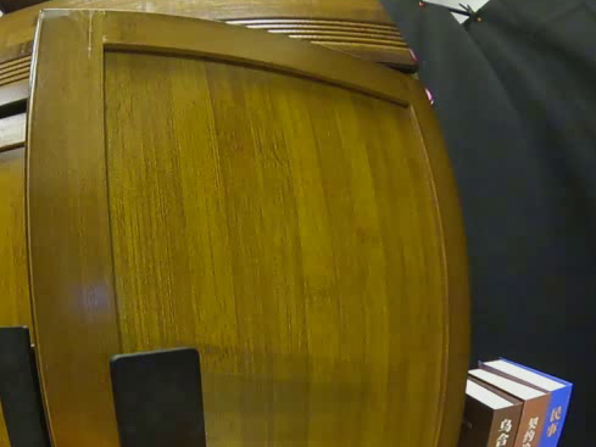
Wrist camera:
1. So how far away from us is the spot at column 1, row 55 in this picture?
25.5 cm
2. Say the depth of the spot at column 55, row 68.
14.2 cm
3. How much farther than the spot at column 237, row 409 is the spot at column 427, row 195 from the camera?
10.8 cm
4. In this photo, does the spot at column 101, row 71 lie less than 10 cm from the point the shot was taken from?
No
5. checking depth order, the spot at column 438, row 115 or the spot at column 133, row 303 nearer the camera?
The spot at column 133, row 303
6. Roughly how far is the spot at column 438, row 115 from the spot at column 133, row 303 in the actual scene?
105.1 cm
